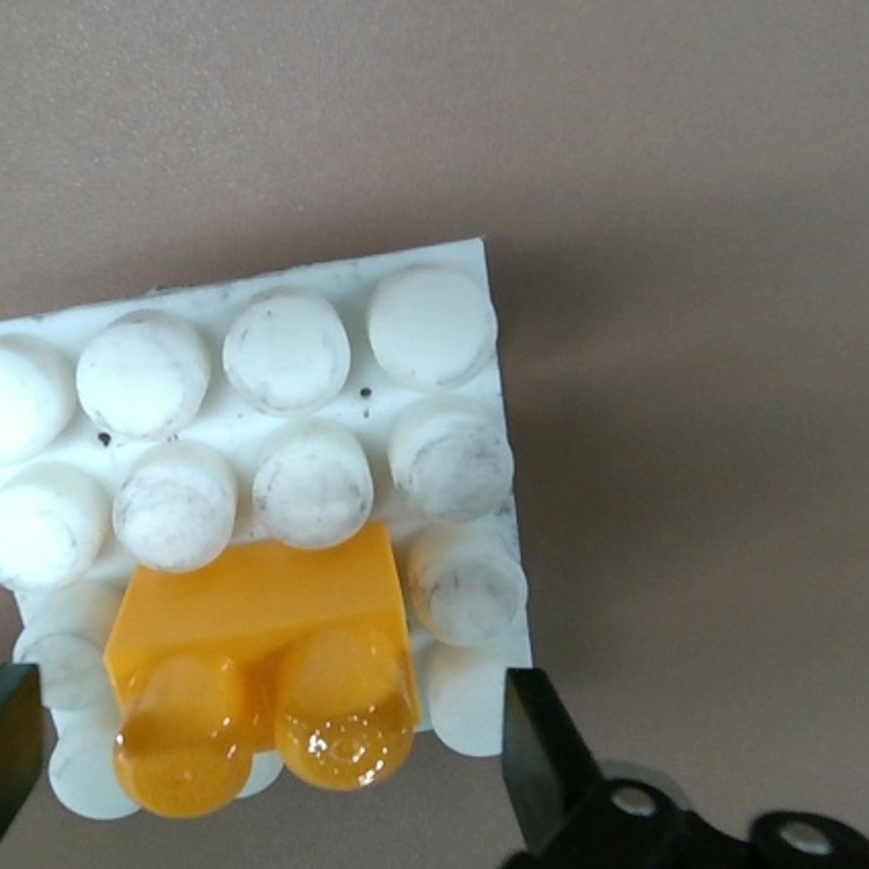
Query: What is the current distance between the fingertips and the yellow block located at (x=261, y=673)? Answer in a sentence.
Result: The gap between the jaw tips and the yellow block located at (x=261, y=673) is about 7 mm.
